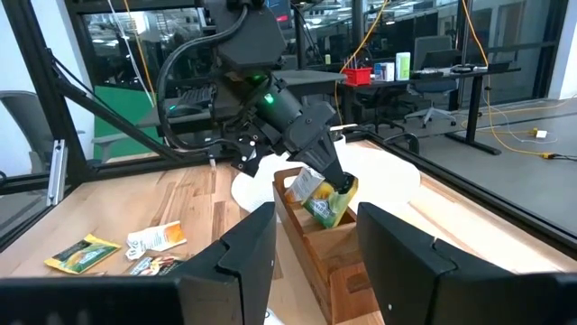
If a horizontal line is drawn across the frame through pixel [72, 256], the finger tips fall above it.
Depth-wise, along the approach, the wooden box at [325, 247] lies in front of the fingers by 19.1cm.
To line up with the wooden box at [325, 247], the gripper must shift right.
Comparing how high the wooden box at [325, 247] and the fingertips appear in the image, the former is lower.
